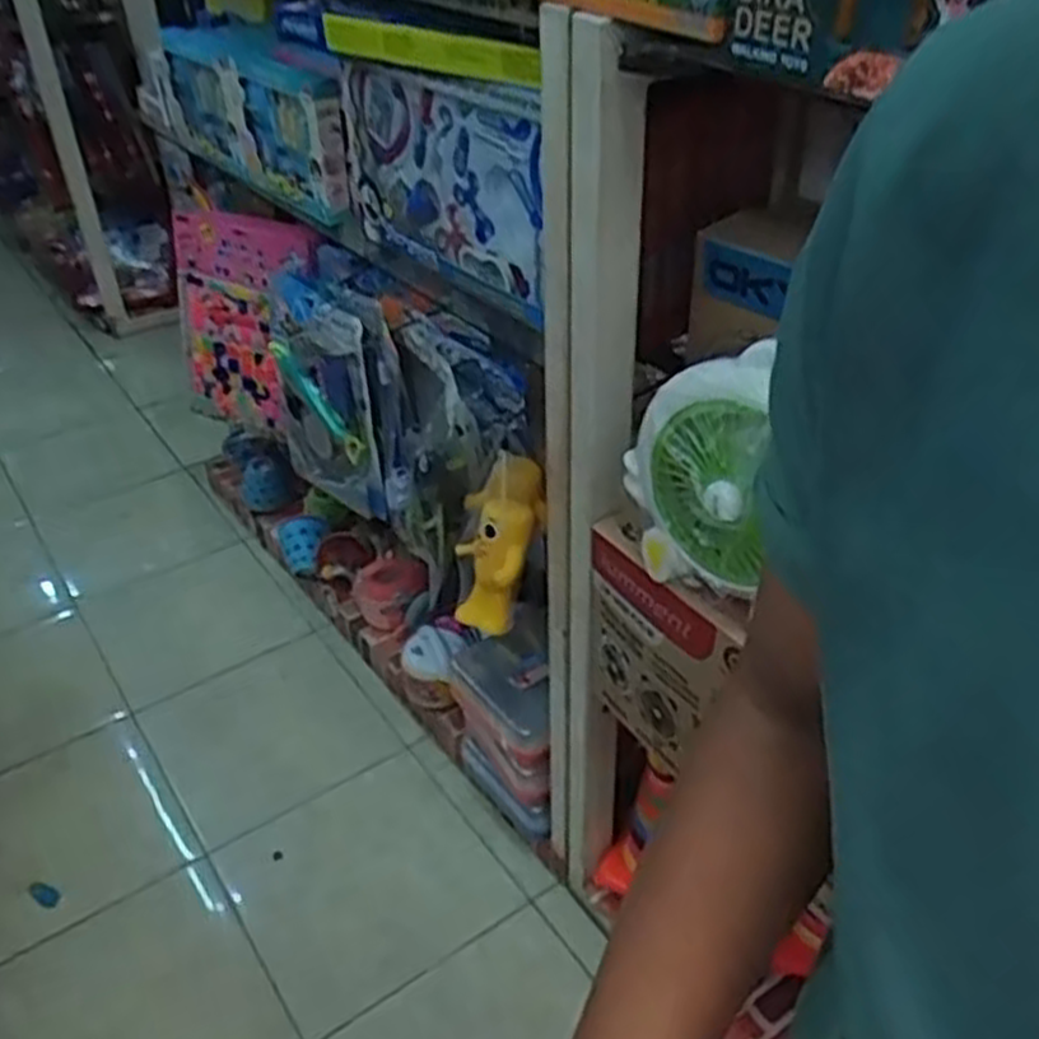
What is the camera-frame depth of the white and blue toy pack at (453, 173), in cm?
120.9
